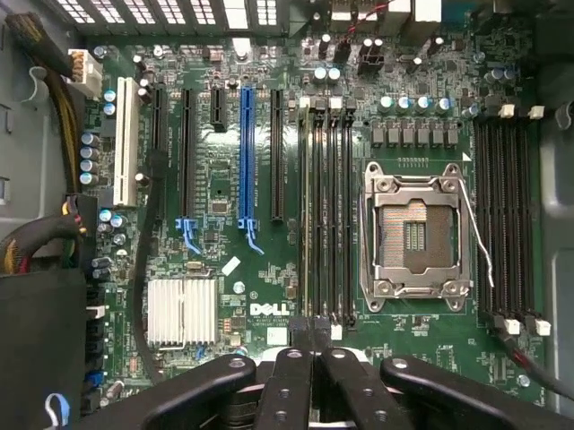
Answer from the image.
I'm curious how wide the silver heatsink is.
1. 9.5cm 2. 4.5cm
2
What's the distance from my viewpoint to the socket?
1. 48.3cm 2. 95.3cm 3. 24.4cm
3
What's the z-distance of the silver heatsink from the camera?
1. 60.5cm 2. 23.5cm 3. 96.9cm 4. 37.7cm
2
